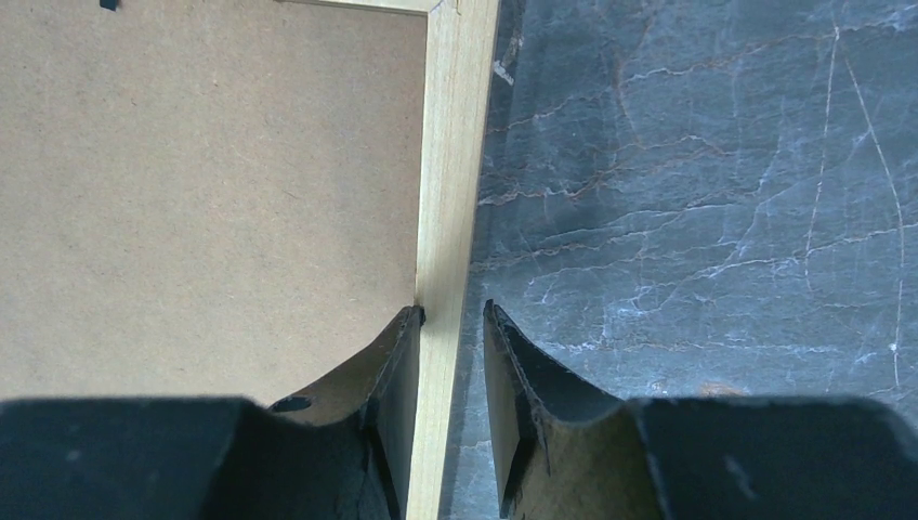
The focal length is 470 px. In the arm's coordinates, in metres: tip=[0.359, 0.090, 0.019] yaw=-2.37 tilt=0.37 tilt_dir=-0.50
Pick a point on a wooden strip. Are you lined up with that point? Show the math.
Wooden strip: at (447, 264)
Where the gripper would land: (454, 301)
Error right in the image ~ -0.002 m
Error up in the image ~ 0.014 m
Image right, in the arm's axes = (cos(yaw), sin(yaw)) = (cos(-2.37), sin(-2.37)) = (-0.717, -0.697)
Image up, in the arm's axes = (-sin(yaw), cos(yaw)) = (0.697, -0.717)
Move = error right * image right + error up * image up = -0.002 * (-0.717, -0.697) + 0.014 * (0.697, -0.717) = (0.011, -0.009) m
New position = tip + move = (0.359, 0.090) + (0.011, -0.009) = (0.370, 0.081) m
Length of the move = sqrt(0.011**2 + (-0.009)**2) = 0.014 m
Lined up (within 0.02 m)? 0.014 < 0.02, so yes
